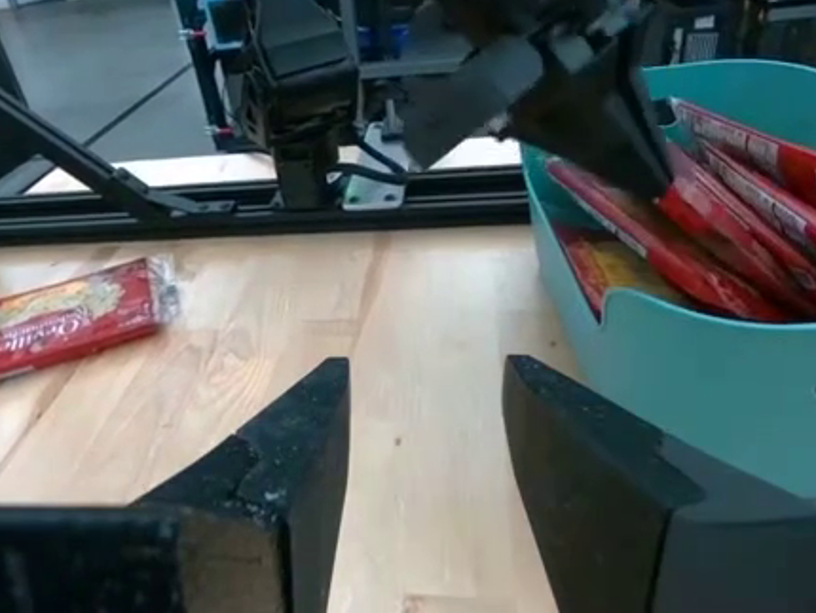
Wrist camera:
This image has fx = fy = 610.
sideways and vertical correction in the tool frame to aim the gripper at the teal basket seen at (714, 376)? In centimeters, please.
To center the teal basket seen at (714, 376) on the tool axis, the gripper moves 11.8 cm right and 5.9 cm down.
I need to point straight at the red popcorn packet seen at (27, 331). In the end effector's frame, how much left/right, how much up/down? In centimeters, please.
The sideways and vertical offset from the gripper's axis to the red popcorn packet seen at (27, 331) is 25.0 cm left and 13.2 cm down.
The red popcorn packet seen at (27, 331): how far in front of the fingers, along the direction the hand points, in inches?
The remaining forward travel before the fingers are even with the red popcorn packet seen at (27, 331) is 11.5 in.
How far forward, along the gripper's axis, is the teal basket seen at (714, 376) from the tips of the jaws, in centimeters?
Counting only the direction the gripper points, the teal basket seen at (714, 376) is ahead of the jaw tips by 10.2 cm.
